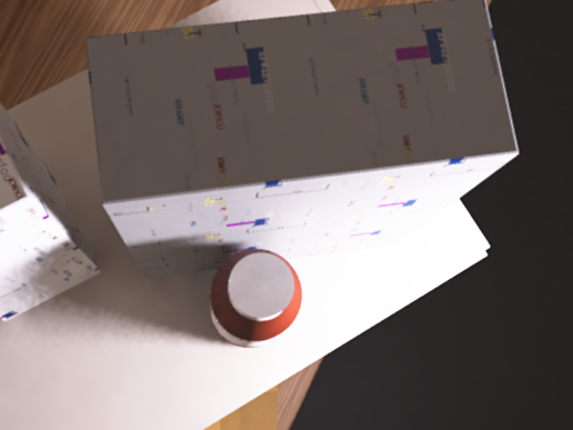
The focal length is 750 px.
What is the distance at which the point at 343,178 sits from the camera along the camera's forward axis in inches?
11.10

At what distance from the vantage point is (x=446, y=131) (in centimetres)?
28.4

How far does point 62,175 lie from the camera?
460mm

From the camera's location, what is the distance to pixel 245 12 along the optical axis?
0.50 metres

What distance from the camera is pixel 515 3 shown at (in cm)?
217.2

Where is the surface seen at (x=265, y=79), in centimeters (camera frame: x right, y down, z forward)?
(-0.8, -5.0, 28.1)

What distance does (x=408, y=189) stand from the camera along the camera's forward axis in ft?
1.04

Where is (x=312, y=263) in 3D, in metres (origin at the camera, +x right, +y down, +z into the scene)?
(0.016, 0.030, 0.464)

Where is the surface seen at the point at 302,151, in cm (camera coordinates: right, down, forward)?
(0.6, -2.3, 27.7)

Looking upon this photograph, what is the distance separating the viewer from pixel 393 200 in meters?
0.34

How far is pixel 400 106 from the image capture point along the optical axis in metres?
0.28

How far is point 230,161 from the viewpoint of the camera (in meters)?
0.27
